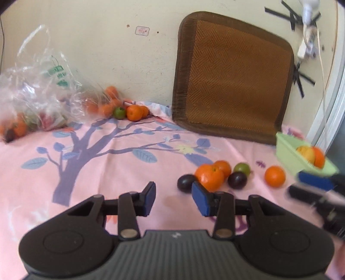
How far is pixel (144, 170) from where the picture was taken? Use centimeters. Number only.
21.4
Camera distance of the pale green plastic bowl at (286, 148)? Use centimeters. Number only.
30.4
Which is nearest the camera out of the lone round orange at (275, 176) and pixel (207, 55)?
lone round orange at (275, 176)
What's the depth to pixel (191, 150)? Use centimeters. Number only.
28.8
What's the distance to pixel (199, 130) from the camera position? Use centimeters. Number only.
37.6
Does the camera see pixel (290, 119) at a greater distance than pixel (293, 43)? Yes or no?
Yes.
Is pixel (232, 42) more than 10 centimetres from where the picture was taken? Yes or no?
Yes.
